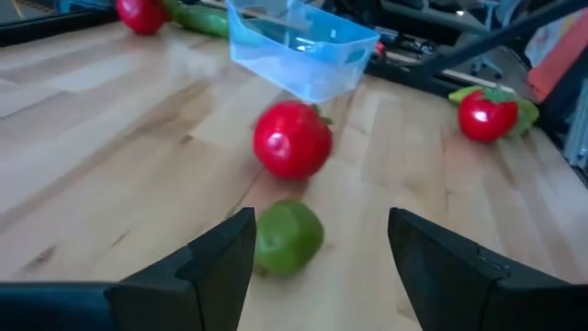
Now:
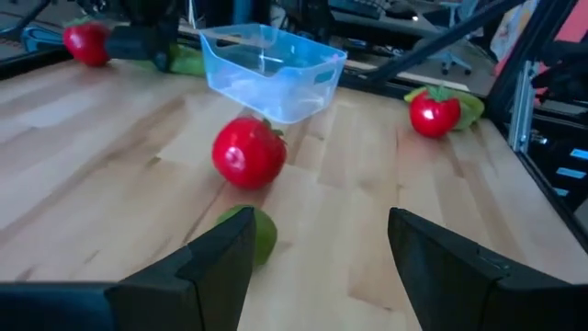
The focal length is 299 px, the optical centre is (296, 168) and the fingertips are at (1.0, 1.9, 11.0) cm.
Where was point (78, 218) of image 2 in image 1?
[106, 195]
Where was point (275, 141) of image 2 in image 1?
[323, 130]
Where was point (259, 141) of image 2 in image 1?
[307, 128]
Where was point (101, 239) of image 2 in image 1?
[129, 221]
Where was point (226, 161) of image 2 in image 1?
[268, 147]
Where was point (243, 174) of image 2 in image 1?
[286, 163]
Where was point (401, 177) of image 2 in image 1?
[450, 183]
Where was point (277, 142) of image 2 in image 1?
[325, 131]
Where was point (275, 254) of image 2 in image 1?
[319, 255]
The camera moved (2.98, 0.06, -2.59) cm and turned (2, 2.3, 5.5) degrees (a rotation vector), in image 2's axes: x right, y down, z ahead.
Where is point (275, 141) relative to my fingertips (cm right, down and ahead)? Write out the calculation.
Match in image 1: (323, 130)
Lens distortion: small
Without the rotation = (323, 130) rotated by (-2, -2.3, -5.5) degrees = (308, 139)
Disparity in x = 308 - 275 = 33 px
Pixels from centre = 308 - 296 = 12 px
Depth = (focal length * move right - pixels from centre * move ahead) / disparity = (299 * 2.98 - 12 * (-2.59)) / 33 = (891.02 - (-31.08)) / 33 = 922.1 / 33 = 27.9 cm
Right of the camera = (x - centre x) * depth / focal length = (275 - 296) * 27.9 / 299 = -2.0 cm
Down from the camera = (y - centre y) * depth / focal length = (141 - 168) * 27.9 / 299 = -2.5 cm
Offset = (right, down, depth) - fingertips = (-2.0, -2.5, 27.9) - (1.0, 1.9, 11.0) = (-3.0, -4.4, 16.9) cm
Would closing now pinch that exact spot? no
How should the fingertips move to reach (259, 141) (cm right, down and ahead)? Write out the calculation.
Match in image 1: (307, 128)
Lens distortion: small
Without the rotation = (307, 128) rotated by (-2, -2.3, -5.5) degrees = (292, 138)
Disparity in x = 292 - 259 = 33 px
Pixels from centre = 292 - 296 = -4 px
Depth = (focal length * move right - pixels from centre * move ahead) / disparity = (299 * 2.98 - (-4) * (-2.59)) / 33 = (891.02 - 10.36) / 33 = 880.66 / 33 = 26.7 cm
Right of the camera = (x - centre x) * depth / focal length = (259 - 296) * 26.7 / 299 = -3.3 cm
Down from the camera = (y - centre y) * depth / focal length = (141 - 168) * 26.7 / 299 = -2.4 cm
Offset = (right, down, depth) - fingertips = (-3.3, -2.4, 26.7) - (1.0, 1.9, 11.0) = (-4.3, -4.3, 15.7) cm
Would closing now pinch that exact spot? no
